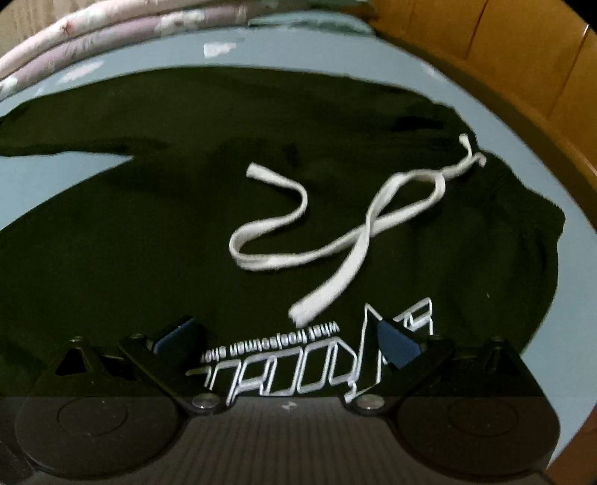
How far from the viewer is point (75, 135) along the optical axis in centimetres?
24.1

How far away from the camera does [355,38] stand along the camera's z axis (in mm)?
634

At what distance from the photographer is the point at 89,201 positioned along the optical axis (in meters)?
0.175

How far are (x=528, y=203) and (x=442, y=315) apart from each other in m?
0.159

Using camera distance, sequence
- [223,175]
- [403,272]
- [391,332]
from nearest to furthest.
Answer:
[391,332], [403,272], [223,175]

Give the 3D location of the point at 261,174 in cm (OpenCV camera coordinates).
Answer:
(-2.2, -5.9, 18.9)

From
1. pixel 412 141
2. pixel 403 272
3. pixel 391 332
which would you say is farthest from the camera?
pixel 412 141

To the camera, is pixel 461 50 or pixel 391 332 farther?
pixel 461 50

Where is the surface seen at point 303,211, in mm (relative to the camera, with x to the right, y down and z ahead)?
(8, -30, 178)

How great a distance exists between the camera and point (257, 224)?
0.171m

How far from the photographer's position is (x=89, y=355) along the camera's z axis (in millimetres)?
70

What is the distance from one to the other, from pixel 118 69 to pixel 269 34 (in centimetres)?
40.3

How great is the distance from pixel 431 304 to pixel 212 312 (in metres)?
0.125

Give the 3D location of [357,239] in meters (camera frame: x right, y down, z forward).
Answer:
(0.041, -0.012, 0.171)

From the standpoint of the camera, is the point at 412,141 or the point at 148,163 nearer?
the point at 148,163

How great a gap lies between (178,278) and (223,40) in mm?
653

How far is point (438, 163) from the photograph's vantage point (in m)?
0.218

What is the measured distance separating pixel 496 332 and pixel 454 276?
4.7 centimetres

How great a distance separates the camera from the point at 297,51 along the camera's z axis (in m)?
0.449

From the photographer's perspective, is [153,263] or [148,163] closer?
[153,263]

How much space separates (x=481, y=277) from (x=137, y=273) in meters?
0.220

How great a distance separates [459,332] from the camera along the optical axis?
0.139 metres

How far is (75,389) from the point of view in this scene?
0.164 ft
